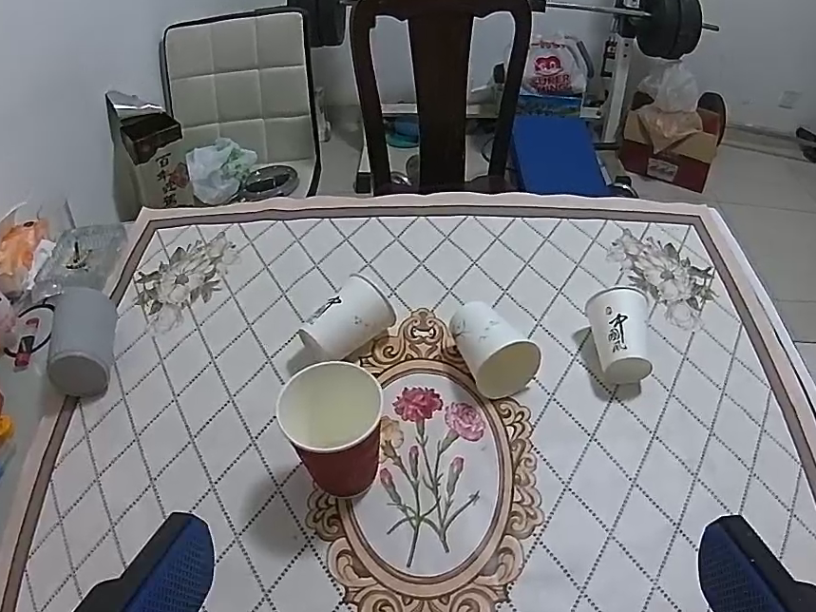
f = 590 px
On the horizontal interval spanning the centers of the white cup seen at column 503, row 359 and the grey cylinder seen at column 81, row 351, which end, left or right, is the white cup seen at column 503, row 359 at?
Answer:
right
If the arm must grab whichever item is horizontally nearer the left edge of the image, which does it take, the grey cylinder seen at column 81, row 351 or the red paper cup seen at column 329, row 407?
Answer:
the grey cylinder
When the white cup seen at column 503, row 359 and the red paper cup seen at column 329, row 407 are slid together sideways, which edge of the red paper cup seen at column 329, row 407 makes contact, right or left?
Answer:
right
